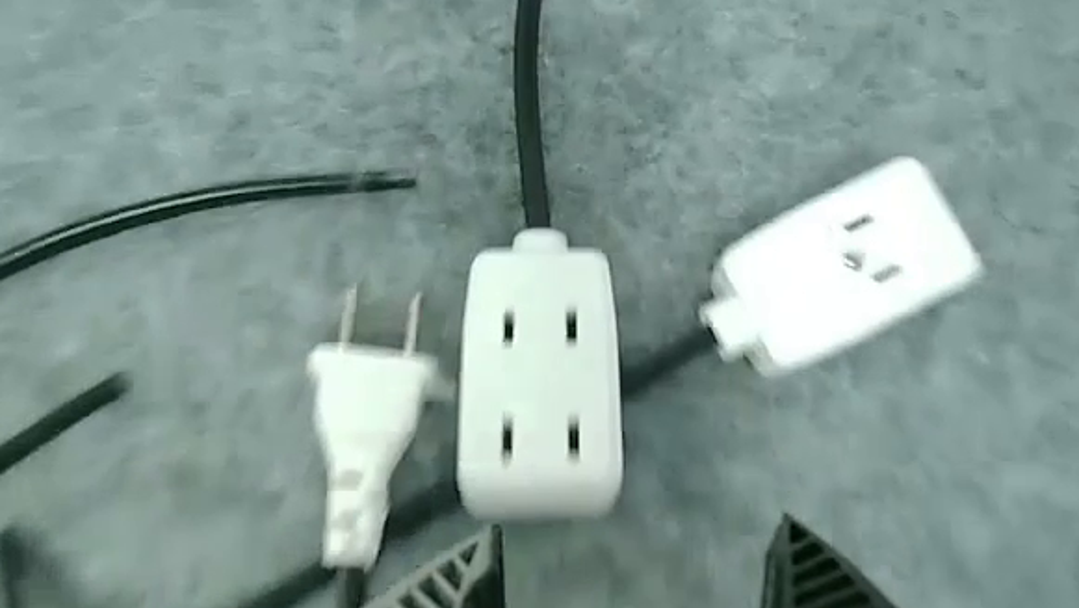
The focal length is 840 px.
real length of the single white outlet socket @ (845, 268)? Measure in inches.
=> 2.3 in.
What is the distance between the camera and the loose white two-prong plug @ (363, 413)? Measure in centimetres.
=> Roughly 15.7 cm.
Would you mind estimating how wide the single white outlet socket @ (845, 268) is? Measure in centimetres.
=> About 3.2 cm, judging by the image.
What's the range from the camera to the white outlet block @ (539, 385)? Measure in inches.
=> The depth is 6.1 in.
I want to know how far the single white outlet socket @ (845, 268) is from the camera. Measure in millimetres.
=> I'd estimate 177 mm.
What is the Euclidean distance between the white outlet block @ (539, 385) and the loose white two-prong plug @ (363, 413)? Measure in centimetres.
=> 3.4 cm or so.
